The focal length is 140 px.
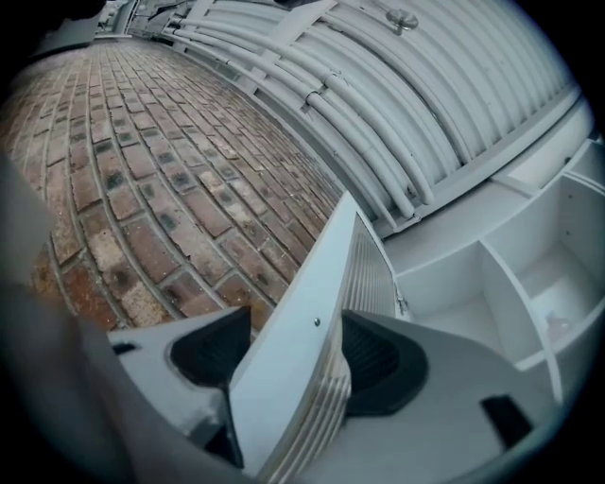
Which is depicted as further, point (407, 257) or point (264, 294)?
point (407, 257)

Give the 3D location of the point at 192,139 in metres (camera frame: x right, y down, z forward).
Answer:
(-0.282, -0.271, 0.283)

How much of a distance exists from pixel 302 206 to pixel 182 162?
359 mm

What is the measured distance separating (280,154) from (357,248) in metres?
0.56

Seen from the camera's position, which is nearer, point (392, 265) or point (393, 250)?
point (392, 265)

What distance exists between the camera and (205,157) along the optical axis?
0.957 ft

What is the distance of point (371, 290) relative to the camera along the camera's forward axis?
0.16m

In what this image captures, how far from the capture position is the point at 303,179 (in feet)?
1.94

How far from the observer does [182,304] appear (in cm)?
16.1

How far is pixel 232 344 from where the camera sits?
0.07m

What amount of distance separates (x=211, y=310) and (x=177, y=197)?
211mm

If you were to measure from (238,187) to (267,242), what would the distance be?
0.510 ft

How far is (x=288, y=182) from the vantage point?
49.0 cm

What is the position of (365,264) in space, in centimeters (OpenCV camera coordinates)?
(8.9, 3.1, 17.8)

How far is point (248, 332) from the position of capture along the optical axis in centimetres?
8.6

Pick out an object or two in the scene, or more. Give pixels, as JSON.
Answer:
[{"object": "door", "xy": [320, 312]}]

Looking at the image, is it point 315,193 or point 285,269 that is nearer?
point 285,269

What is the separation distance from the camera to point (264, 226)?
0.33 m
